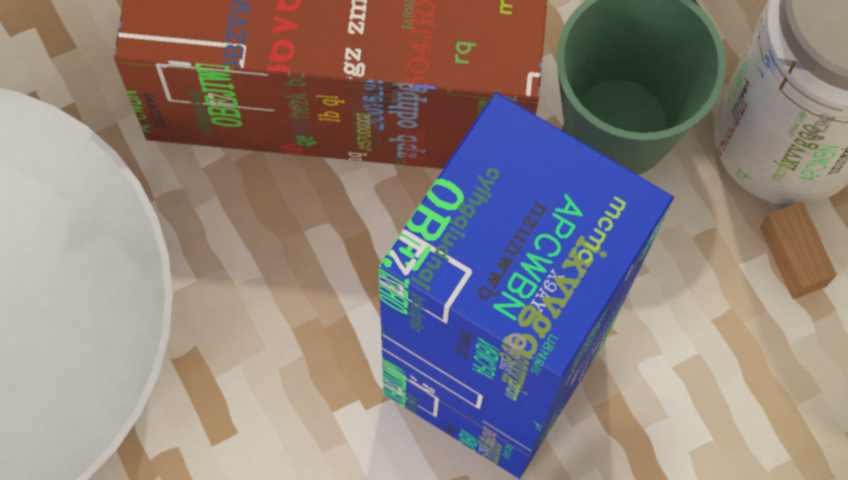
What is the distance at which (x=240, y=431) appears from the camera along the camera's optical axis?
734 millimetres

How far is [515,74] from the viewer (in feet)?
2.240

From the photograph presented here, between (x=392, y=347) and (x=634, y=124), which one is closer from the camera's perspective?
(x=392, y=347)

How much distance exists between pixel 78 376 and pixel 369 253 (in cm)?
13.5

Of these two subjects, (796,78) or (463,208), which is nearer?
(463,208)

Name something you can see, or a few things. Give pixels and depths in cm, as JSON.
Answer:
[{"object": "block", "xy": [797, 250], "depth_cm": 74.2}, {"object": "cup", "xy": [637, 76], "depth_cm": 77.4}]

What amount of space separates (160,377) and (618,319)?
0.199 metres

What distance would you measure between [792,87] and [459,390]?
17.1cm

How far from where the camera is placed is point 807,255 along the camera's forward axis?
2.432 feet

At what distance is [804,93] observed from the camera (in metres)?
0.655

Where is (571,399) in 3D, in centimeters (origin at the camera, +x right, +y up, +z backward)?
(6.3, -6.8, -74.1)

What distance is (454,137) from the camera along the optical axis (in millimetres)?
730

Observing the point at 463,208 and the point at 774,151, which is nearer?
the point at 463,208

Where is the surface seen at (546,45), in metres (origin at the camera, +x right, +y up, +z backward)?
(0.056, 0.089, -0.789)

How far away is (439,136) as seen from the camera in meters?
0.731

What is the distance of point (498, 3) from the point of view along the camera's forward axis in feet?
2.270

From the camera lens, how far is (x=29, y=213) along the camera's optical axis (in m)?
0.753

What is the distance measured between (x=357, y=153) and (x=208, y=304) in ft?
0.304
